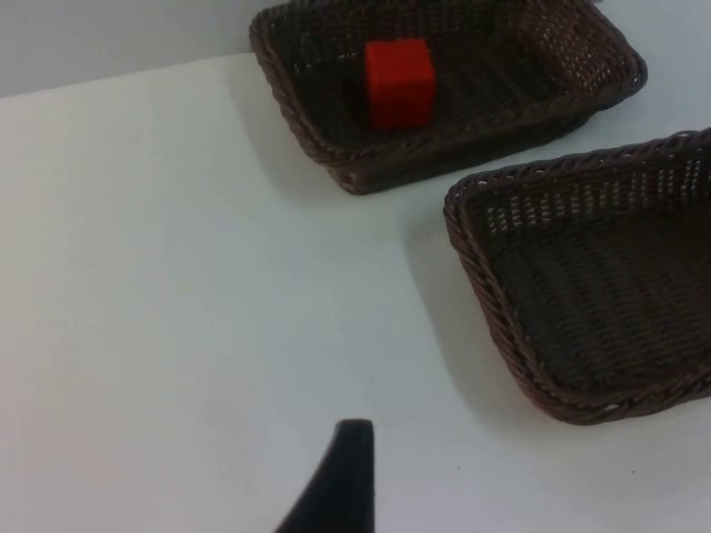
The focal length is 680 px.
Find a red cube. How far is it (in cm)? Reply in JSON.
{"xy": [398, 66], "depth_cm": 53.7}
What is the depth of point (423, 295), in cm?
50.3
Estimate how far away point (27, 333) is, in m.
0.473
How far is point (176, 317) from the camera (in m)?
0.485
